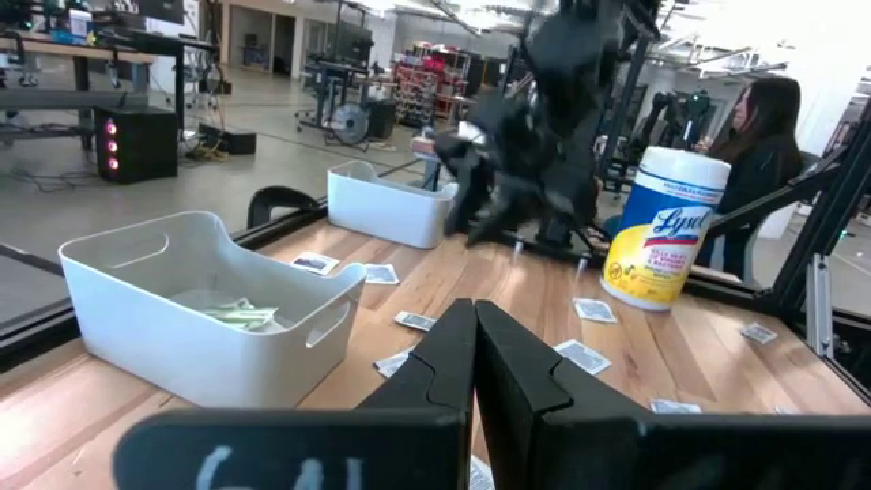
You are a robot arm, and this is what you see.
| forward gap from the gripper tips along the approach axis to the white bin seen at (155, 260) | 0.264 m |
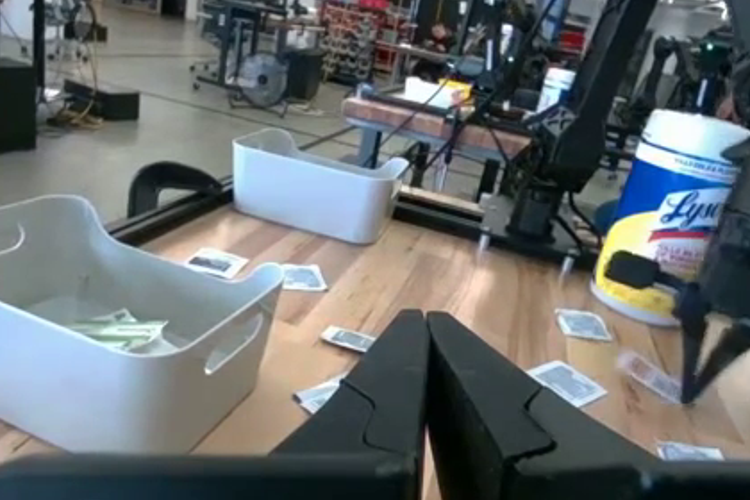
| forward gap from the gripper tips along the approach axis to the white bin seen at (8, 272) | 0.263 m |
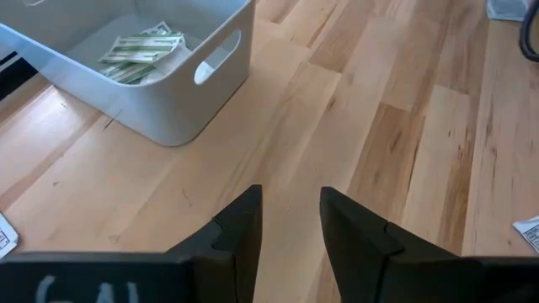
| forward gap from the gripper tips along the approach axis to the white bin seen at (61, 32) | 0.196 m |
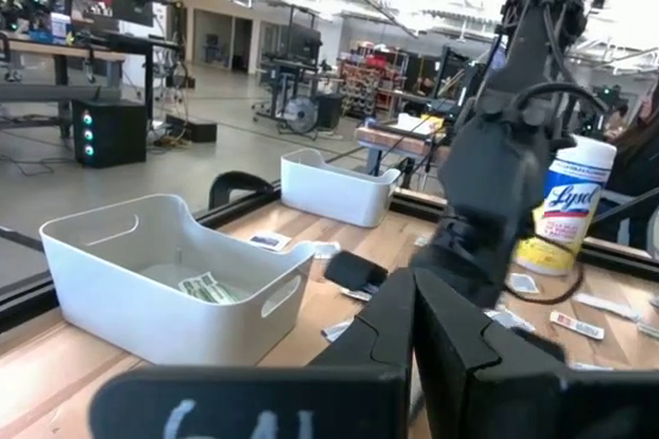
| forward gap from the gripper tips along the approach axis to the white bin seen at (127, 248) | 0.262 m |
